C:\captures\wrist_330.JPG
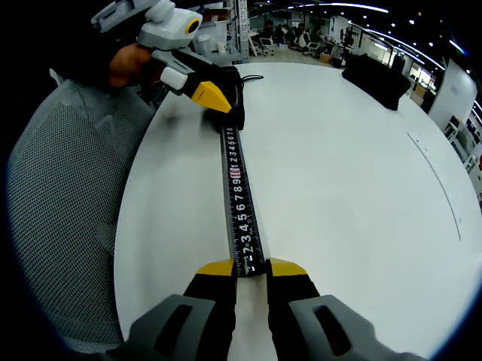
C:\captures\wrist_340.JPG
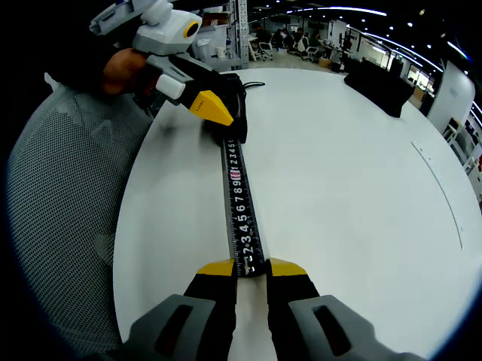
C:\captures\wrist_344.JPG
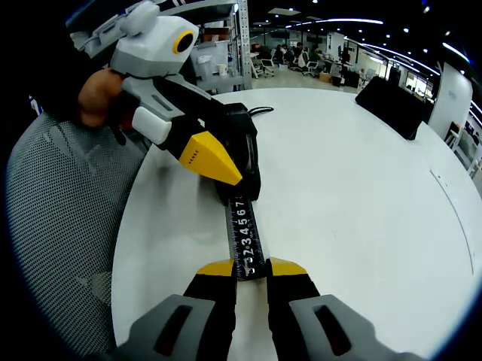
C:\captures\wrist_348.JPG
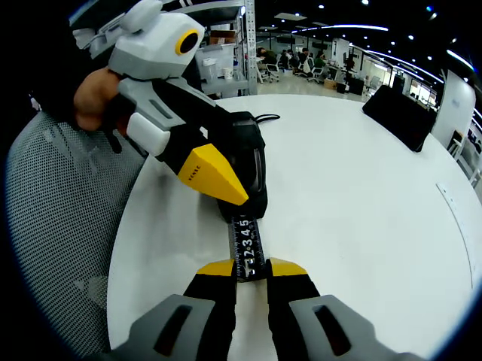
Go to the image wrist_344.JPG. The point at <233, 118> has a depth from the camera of 0.125 m.
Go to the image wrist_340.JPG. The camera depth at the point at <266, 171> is 0.181 m.
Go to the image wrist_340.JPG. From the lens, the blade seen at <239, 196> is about 0.147 m away.
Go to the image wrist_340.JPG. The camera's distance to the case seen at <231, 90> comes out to 0.163 m.
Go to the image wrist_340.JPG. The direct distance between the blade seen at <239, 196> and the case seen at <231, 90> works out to 0.122 m.
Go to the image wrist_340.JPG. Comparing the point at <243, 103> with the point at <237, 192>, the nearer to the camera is the point at <237, 192>.
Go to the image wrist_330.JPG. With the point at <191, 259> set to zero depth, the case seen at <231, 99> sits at 0.053 m.
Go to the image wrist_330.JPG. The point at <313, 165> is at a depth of 0.179 m.
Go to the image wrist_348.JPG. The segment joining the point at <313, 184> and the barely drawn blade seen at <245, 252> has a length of 0.115 m.
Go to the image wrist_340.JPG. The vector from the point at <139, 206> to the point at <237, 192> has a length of 0.125 m.
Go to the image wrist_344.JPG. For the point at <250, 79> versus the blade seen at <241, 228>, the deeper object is the point at <250, 79>.
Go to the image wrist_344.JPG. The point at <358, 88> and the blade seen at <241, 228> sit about 5.349 m from each other.
